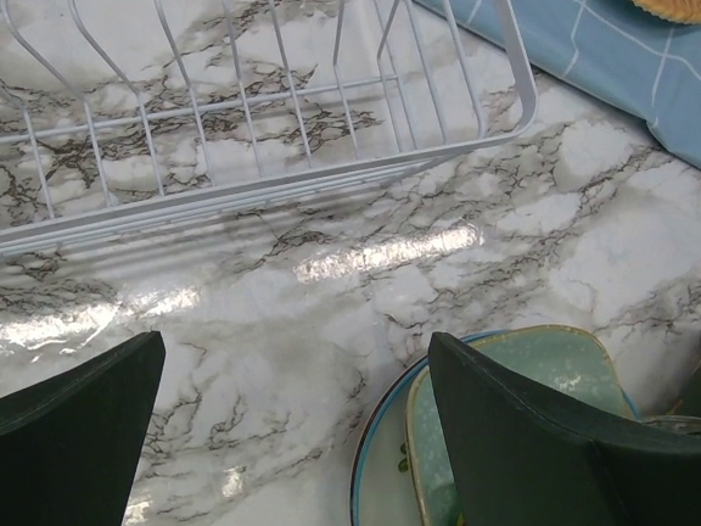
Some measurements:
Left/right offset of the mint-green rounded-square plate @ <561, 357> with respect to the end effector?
Right 150 mm.
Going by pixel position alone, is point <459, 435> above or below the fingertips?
Below.
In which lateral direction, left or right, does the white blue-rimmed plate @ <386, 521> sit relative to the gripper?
Right.
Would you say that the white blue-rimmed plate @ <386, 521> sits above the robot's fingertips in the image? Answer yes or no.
No.
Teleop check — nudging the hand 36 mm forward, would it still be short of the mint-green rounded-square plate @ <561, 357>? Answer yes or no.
Yes.
